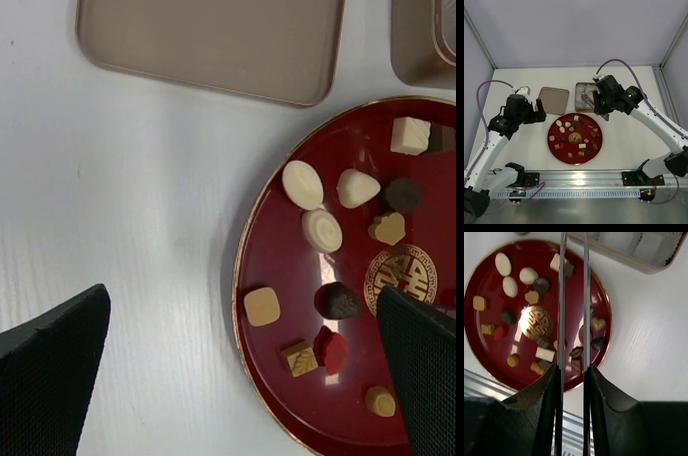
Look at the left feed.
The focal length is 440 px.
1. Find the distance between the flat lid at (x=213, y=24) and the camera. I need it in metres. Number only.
0.323
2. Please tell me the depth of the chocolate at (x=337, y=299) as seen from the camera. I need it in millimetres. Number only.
332
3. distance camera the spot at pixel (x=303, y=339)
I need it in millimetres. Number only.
342
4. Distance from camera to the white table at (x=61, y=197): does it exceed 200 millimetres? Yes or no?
yes
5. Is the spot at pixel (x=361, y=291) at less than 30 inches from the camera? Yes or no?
yes
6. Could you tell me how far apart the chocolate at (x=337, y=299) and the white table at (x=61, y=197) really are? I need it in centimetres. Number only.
21.3
